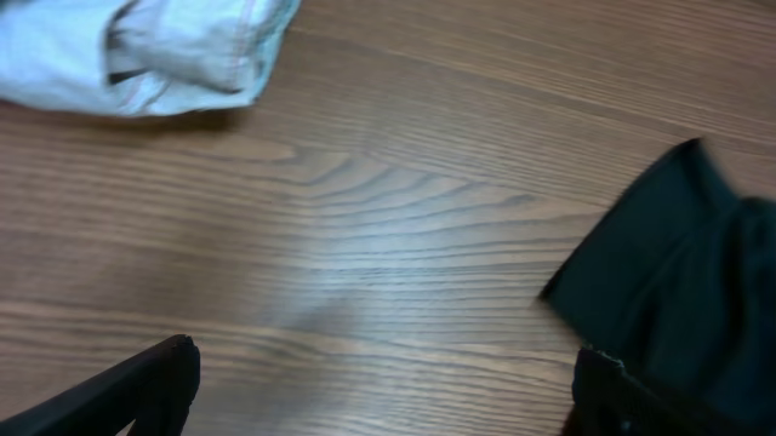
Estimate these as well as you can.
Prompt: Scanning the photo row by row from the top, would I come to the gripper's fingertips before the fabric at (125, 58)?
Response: No

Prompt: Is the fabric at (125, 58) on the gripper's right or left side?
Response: Left

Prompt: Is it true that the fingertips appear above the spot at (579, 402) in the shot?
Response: Yes

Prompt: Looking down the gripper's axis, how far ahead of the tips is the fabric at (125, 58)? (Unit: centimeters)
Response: Roughly 11.7 cm

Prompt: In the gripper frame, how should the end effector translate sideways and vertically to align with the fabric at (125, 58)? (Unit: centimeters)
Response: Left 11.8 cm, up 6.0 cm

